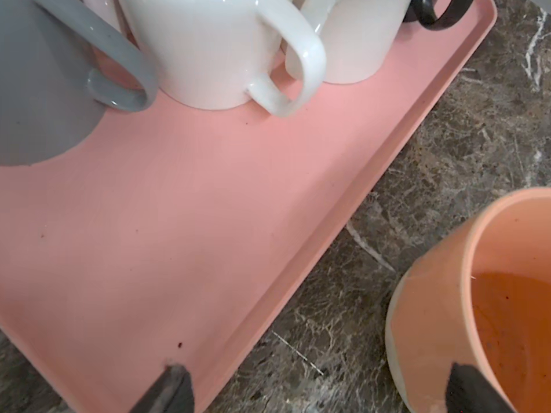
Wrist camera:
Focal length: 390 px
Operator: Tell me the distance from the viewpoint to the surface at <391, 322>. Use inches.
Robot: It's about 7.2in away.
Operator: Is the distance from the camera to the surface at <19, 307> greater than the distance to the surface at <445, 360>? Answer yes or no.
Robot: yes
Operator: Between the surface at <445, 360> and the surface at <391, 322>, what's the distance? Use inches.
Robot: Around 2.0in, point to point.
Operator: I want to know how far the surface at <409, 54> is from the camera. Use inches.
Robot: The surface at <409, 54> sits about 10.9in away.
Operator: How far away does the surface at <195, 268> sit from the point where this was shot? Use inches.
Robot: 8.2in, roughly.
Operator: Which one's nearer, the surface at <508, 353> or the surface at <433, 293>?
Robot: The surface at <433, 293> is the nearer one.
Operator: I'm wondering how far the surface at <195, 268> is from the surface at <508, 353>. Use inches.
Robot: 6.6in
